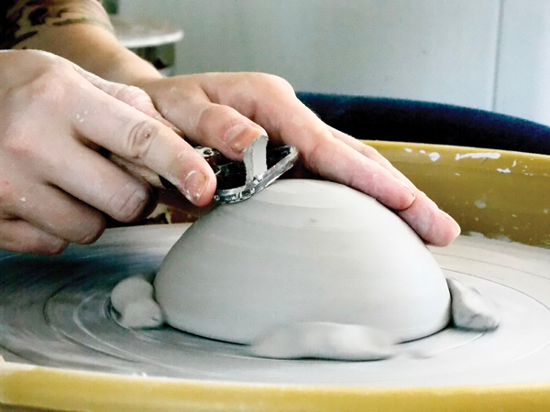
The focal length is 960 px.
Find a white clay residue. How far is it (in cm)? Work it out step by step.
Position in the image: (324, 342)
Edge pixels: (252, 342), (395, 342)
Size in the image = 395 - 252 = 143 px
True size ≈ 6.5 cm
Distance = focal length * true size / size in the image = 960 * 6.5 / 143 = 43.6 cm
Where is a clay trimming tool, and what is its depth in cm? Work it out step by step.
Position in the image: (248, 169)
Edge pixels: (217, 180), (297, 152)
Size in the image = sqrt((297 - 217)^2 + (180 - 152)^2) = 85 px
True size ≈ 4.3 cm
Distance = focal length * true size / size in the image = 960 * 4.3 / 85 = 48.6 cm
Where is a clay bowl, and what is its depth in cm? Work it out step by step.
Position in the image: (301, 267)
Edge pixels: (160, 267), (438, 267)
Size in the image = 438 - 160 = 278 px
True size ≈ 13.4 cm
Distance = focal length * true size / size in the image = 960 * 13.4 / 278 = 46.3 cm
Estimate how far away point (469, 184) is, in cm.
68.1
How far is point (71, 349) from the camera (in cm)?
45.4
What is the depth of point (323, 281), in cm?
45.4
